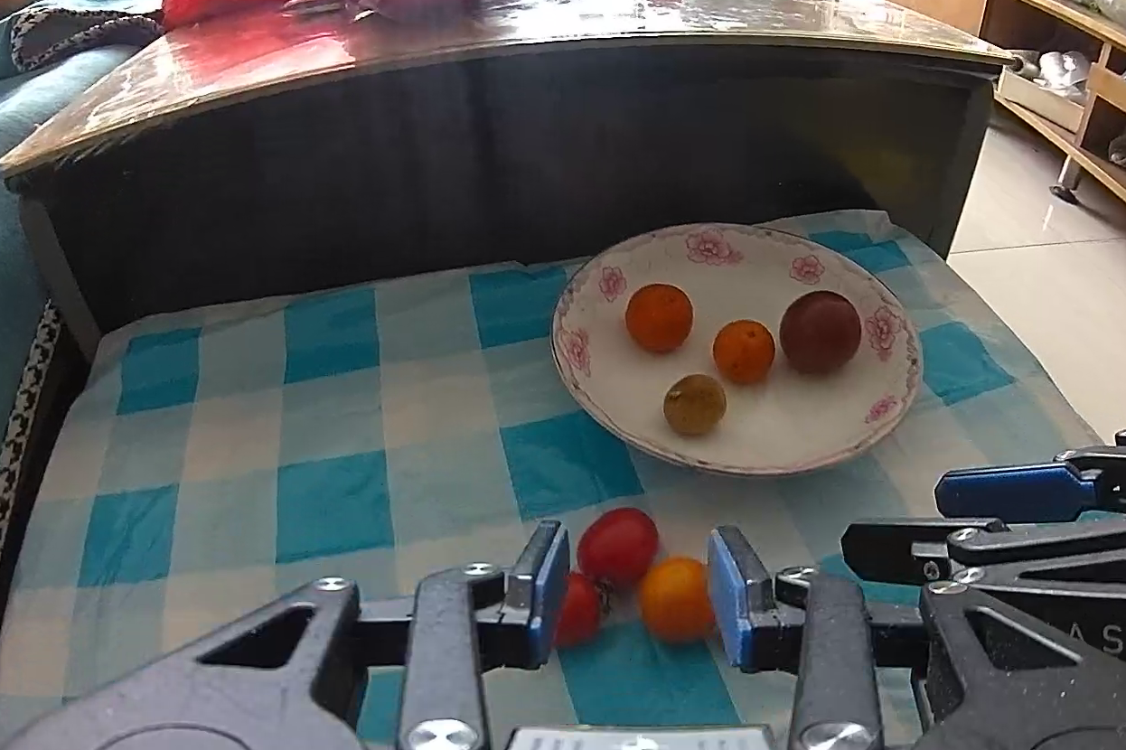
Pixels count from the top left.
### Before I do anything, I need to know how wide the small yellow-brown fruit at (x=693, y=404) is. (Unit: millimeters) Roughly is fine.
~29 mm

### At what distance from the camera does the dark table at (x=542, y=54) appear (millimeters)? Roughly is fine.
~308 mm

### Can you see whether the small orange fruit at (x=675, y=598) or the small yellow-brown fruit at (x=693, y=404) is farther from the camera?
the small yellow-brown fruit

### Depth reading at the dark red plum (millimeters)? Roughly is fine.
~318 mm

### Estimate how far the small yellow-brown fruit at (x=693, y=404) lies from the white flowered plate at (x=890, y=379) in the physical scene. (Unit: millimeters) Roughly is fine.
~99 mm

